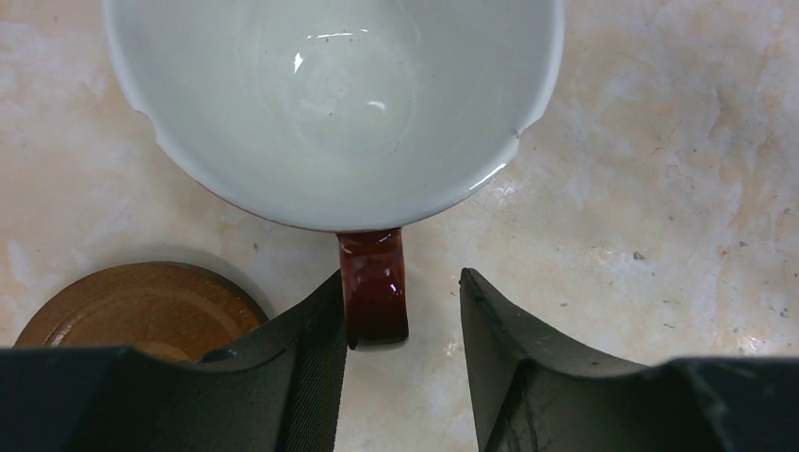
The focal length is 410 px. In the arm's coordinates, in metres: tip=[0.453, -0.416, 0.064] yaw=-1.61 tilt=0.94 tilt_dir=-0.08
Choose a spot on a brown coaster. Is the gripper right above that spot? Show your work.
Brown coaster: at (162, 306)
Where the gripper would land: (401, 274)
Offset right in the picture ≈ -0.101 m
Offset up in the picture ≈ -0.013 m
Picture right, in the arm's axes = (cos(yaw), sin(yaw)) = (cos(-1.61), sin(-1.61)) = (-0.039, -0.999)
Picture up, in the arm's axes = (-sin(yaw), cos(yaw)) = (0.999, -0.039)
Move = offset right × picture right + offset up × picture up = -0.101 × (-0.039, -0.999) + (-0.013) × (0.999, -0.039) = (-0.009, 0.101) m
Goal = tip + move = (0.453, -0.416) + (-0.009, 0.101) = (0.444, -0.315) m
Length of the move = √((-0.009)² + 0.101²) = 0.101 m
Lined up (within 0.02 m)? 0.101 ≥ 0.02, so no
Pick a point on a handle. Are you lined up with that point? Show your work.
Handle: at (370, 250)
Where the gripper would land: (401, 274)
Offset right in the picture ≈ -0.011 m
Offset up in the picture ≈ 0.011 m
Picture right, in the arm's axes = (cos(yaw), sin(yaw)) = (cos(-1.61), sin(-1.61)) = (-0.039, -0.999)
Picture up, in the arm's axes = (-sin(yaw), cos(yaw)) = (0.999, -0.039)
Move = offset right × picture right + offset up × picture up = -0.011 × (-0.039, -0.999) + 0.011 × (0.999, -0.039) = (0.011, 0.011) m
Goal = tip + move = (0.453, -0.416) + (0.011, 0.011) = (0.464, -0.405) m
Length of the move = √(0.011² + 0.011²) = 0.016 m
Lined up (within 0.02 m)? 0.016 < 0.02, so yes
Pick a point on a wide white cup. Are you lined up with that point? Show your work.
Wide white cup: at (342, 110)
Where the gripper would land: (401, 274)
Offset right in the picture ≈ -0.023 m
Offset up in the picture ≈ 0.062 m
Picture right, in the arm's axes = (cos(yaw), sin(yaw)) = (cos(-1.61), sin(-1.61)) = (-0.039, -0.999)
Picture up, in the arm's axes = (-sin(yaw), cos(yaw)) = (0.999, -0.039)
Move = offset right × picture right + offset up × picture up = -0.023 × (-0.039, -0.999) + 0.062 × (0.999, -0.039) = (0.063, 0.021) m
Goal = tip + move = (0.453, -0.416) + (0.063, 0.021) = (0.516, -0.395) m
Length of the move = √(0.063² + 0.021²) = 0.066 m
Lined up (within 0.02 m)? 0.066 ≥ 0.02, so no
